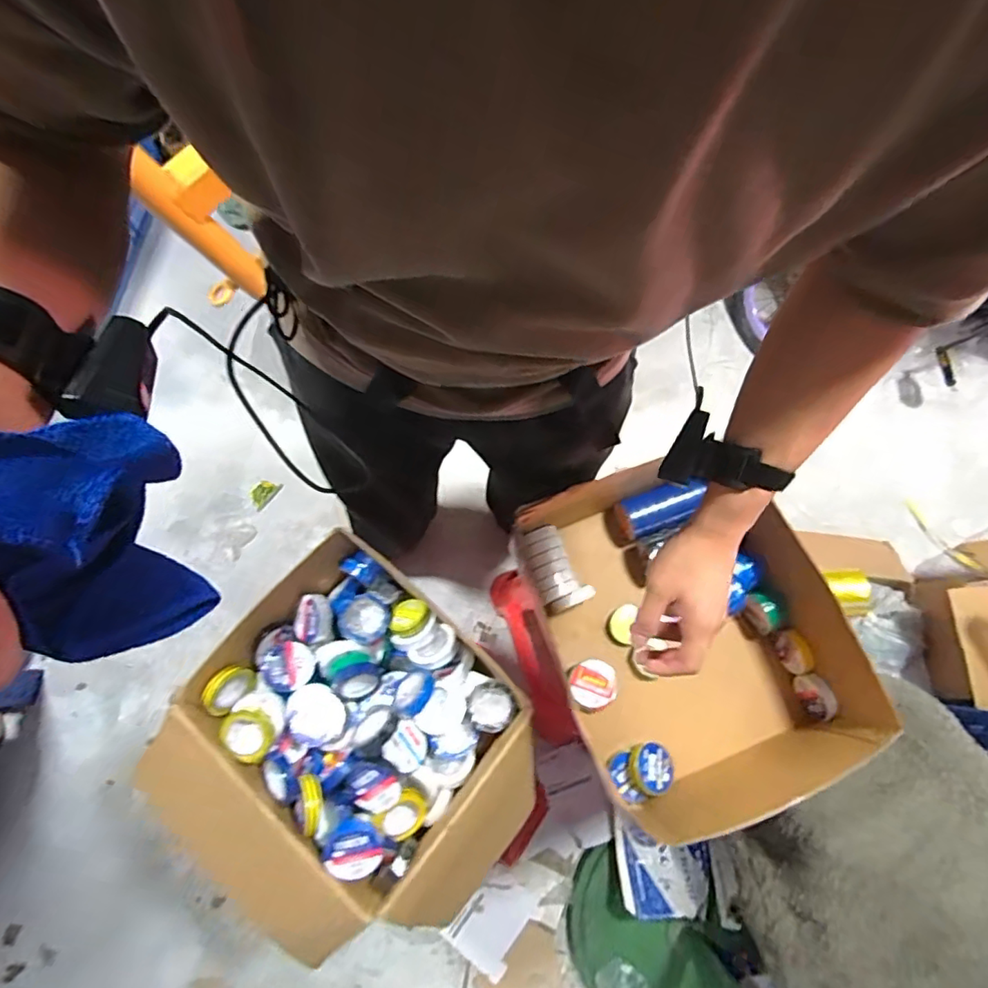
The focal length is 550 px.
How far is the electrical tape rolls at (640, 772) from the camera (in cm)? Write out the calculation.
Endpoints: (610, 784), (673, 760)
Physical size ≈ 9.9 cm
Size in pixels = sqrt((673 - 610)^2 + (784 - 760)^2) = 67 px
Depth = focal length * physical size / size in pixels = 550 * 9.9 / 67 = 81.3 cm
